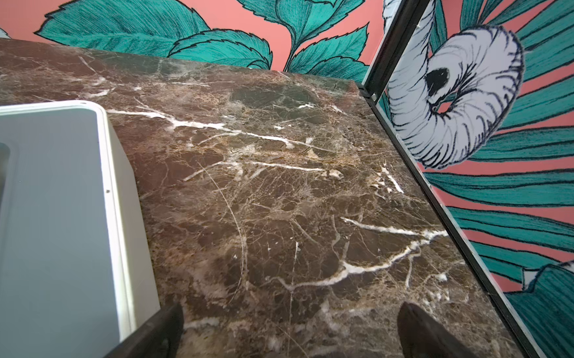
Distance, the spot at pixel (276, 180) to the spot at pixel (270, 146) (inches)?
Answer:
2.0 in
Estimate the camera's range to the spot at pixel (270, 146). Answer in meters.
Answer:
0.264 m
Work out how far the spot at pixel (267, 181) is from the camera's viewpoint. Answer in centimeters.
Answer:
23.0 cm
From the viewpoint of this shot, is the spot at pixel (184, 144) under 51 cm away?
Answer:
yes
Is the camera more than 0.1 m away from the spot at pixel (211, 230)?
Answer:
yes
